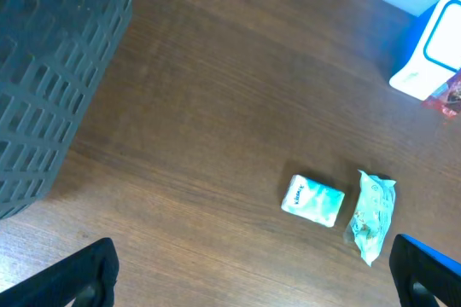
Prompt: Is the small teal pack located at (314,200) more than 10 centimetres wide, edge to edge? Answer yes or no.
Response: no

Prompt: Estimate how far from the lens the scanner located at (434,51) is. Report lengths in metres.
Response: Roughly 0.39 metres from the viewpoint.

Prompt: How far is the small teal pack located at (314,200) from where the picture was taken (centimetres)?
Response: Roughly 38 centimetres from the viewpoint.

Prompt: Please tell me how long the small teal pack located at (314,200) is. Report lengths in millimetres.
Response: My estimate is 77 millimetres.

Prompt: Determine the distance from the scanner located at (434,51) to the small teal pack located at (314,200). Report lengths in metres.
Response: That's roughly 0.28 metres.

